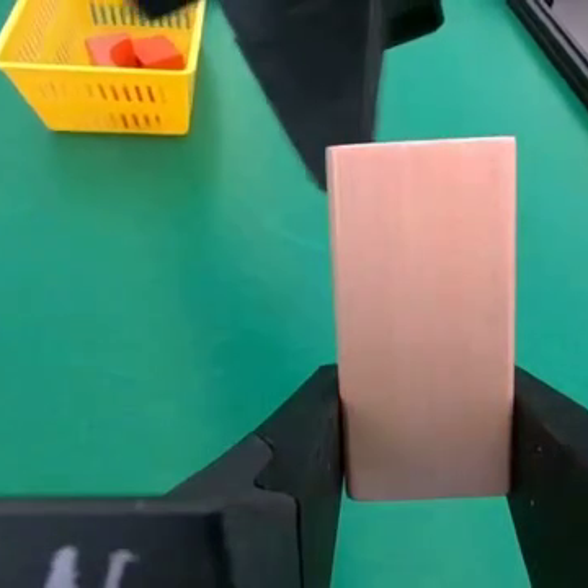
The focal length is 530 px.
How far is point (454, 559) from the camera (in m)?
0.231
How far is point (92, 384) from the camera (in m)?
0.255
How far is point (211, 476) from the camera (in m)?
0.062
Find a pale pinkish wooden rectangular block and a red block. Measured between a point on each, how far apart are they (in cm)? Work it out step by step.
Pale pinkish wooden rectangular block: at (420, 195), depth ≈ 8.3 cm
Red block: at (108, 48), depth ≈ 35.3 cm
Difference in the image plane ≈ 23.6 cm
Depth difference = 35.3 − 8.3 = 27.0 cm
Straight-line distance = √(difference in the image plane² + depth difference²) = √(23.6² + 27.0²) = 35.9 cm
